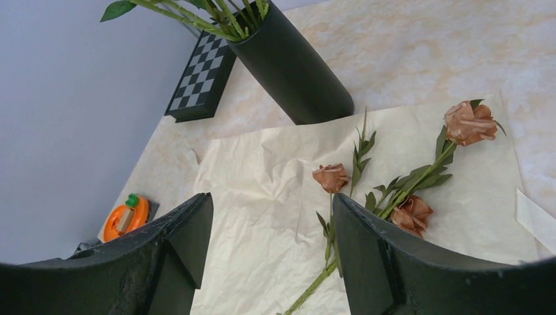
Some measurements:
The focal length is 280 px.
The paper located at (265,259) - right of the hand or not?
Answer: No
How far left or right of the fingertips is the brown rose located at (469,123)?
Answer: Right by 190 mm
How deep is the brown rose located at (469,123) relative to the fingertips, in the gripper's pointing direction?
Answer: Approx. 121 mm
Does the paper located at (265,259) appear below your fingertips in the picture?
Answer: Yes
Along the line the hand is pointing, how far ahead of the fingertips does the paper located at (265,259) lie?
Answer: Approx. 79 mm
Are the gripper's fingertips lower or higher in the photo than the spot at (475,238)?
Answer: Higher
